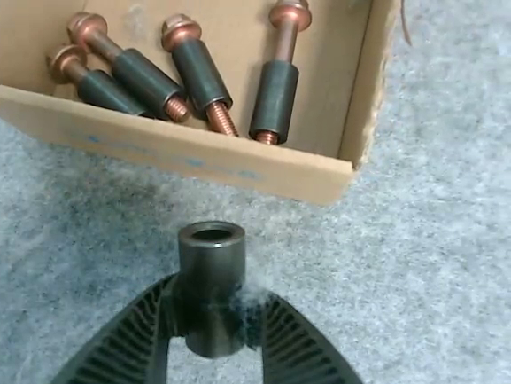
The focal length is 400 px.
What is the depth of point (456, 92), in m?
0.188
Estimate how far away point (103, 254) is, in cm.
18.6
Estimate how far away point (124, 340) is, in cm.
9.3
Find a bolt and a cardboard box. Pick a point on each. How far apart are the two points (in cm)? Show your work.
Bolt: at (198, 73), depth ≈ 18.0 cm
Cardboard box: at (340, 58), depth ≈ 19.2 cm
Difference across the image ≈ 6.8 cm
Depth difference = 19.2 - 18.0 = 1.2 cm
Distance = sqrt(difference across the image^2 + depth difference^2) = sqrt(6.8^2 + 1.2^2) = 6.9 cm
